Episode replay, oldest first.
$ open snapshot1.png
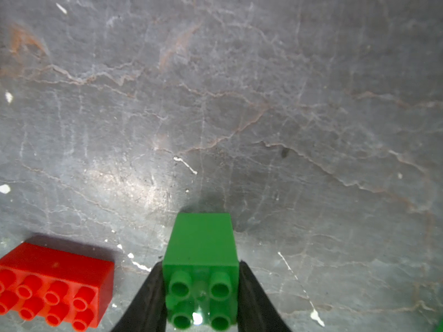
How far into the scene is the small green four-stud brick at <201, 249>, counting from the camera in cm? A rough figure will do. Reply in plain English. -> Roughly 8 centimetres from the viewpoint.
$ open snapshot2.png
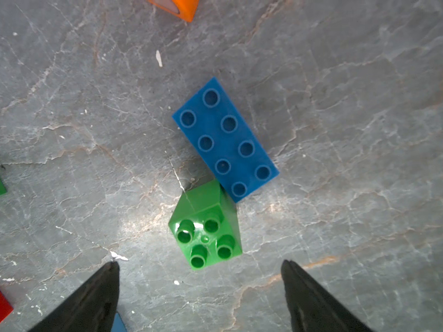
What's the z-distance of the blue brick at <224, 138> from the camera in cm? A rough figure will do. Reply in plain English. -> Around 11 centimetres.
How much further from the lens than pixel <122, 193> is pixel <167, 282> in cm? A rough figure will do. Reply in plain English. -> My estimate is 2 centimetres.
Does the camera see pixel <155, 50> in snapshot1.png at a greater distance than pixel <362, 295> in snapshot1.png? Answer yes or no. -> no
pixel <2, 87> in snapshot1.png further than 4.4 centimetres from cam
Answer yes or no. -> yes
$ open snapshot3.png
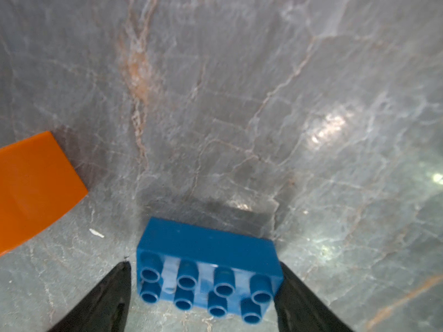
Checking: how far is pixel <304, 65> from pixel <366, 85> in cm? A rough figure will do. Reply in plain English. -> My estimate is 2 centimetres.
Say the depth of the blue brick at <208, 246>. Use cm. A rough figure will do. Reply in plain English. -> It's roughly 8 centimetres from the lens.
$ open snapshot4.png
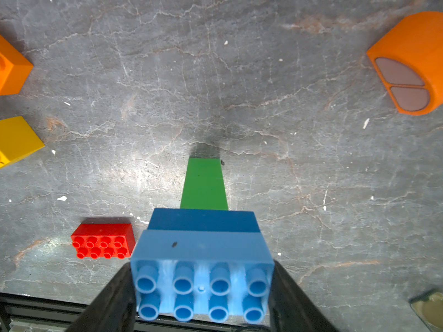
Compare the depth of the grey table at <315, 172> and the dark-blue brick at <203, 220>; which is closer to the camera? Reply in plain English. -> Going with the dark-blue brick.
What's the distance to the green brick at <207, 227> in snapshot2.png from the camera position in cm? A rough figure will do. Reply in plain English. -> 10 centimetres from the camera.
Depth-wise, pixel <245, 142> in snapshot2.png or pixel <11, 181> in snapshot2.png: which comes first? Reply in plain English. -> Pixel <245, 142> in snapshot2.png, by the look of it.
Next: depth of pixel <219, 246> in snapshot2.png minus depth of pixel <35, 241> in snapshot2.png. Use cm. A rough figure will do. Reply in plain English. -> My estimate is -5 centimetres.
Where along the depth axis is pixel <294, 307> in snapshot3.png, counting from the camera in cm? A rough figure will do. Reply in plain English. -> It's roughly 8 centimetres from the lens.
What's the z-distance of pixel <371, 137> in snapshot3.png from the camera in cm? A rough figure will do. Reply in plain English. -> Around 8 centimetres.
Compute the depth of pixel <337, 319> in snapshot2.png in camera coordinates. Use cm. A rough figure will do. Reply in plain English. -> The depth is 6 centimetres.
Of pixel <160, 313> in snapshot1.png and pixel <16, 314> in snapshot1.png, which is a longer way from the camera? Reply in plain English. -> Pixel <16, 314> in snapshot1.png, by depth.
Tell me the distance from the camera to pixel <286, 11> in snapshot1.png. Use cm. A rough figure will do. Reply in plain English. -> The depth is 9 centimetres.
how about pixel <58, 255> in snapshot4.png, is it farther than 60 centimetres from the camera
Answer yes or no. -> no
